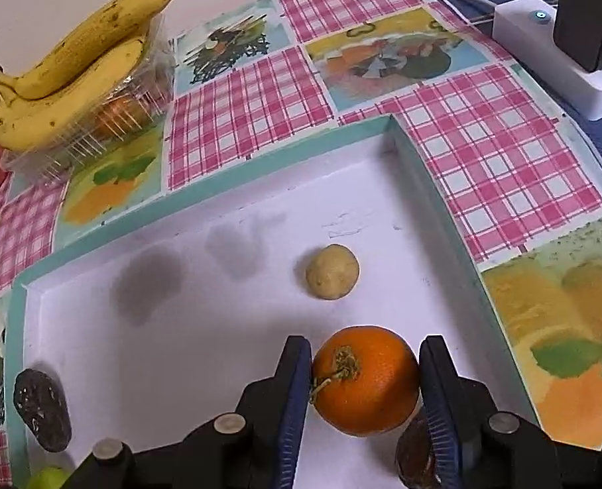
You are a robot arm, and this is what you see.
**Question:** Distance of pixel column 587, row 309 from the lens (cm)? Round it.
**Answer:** 16 cm

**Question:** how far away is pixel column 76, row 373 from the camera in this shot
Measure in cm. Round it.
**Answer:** 23 cm

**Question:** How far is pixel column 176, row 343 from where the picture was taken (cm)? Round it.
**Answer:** 22 cm

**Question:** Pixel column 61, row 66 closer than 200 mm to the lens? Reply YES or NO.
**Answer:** NO

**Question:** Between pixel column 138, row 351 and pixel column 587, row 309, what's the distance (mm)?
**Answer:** 243 mm

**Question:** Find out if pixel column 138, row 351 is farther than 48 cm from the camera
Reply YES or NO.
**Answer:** NO

